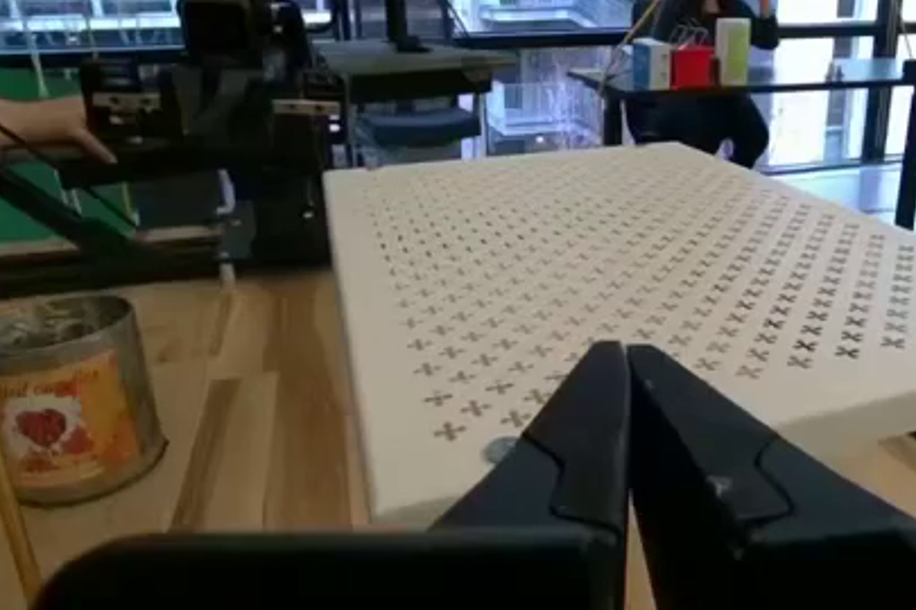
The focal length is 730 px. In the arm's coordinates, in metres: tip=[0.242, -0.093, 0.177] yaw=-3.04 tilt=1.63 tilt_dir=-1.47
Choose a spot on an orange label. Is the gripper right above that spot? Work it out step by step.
Orange label: pixel (62, 405)
Going straight down, the gripper lands at: (632, 592)
Gap right in the image ≈ -0.268 m
Gap up in the image ≈ 0.225 m
Image right, in the arm's axes = (cos(yaw), sin(yaw)) = (cos(-3.04), sin(-3.04)) = (-0.995, -0.101)
Image up, in the arm's axes = (-sin(yaw), cos(yaw)) = (0.101, -0.995)
Move = gap right * image right + gap up * image up = -0.268 * (-0.995, -0.101) + 0.225 * (0.101, -0.995) = (0.289, -0.197) m
Target = tip + move = (0.242, -0.093) + (0.289, -0.197) = (0.531, -0.290) m
Length of the move = sqrt(0.289^2 + (-0.197)^2) = 0.350 m
Lined up (within 0.02 m)? 0.350 >= 0.02, so no
